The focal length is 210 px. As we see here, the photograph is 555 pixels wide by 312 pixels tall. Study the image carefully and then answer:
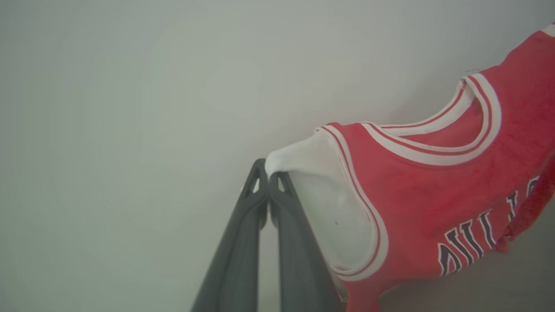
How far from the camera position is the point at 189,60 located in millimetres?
244

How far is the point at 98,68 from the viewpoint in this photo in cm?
22.8

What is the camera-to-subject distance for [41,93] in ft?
0.73

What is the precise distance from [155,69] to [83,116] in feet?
0.33

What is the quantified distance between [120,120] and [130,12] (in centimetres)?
12.0

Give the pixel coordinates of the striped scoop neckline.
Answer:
(455, 134)

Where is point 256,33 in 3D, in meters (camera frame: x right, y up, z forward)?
(-0.023, 0.136, 0.247)

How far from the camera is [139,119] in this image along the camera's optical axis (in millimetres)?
252

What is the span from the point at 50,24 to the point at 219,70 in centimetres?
18.4

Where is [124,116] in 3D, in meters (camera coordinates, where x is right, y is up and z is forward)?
(-0.179, 0.039, 0.247)

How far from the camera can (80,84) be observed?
22.8 cm

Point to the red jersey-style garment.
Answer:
(434, 195)

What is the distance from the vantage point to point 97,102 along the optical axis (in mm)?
236

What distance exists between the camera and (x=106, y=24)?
0.717 ft

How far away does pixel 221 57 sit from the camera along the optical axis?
24.8cm

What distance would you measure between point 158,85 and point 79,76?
8.4 centimetres
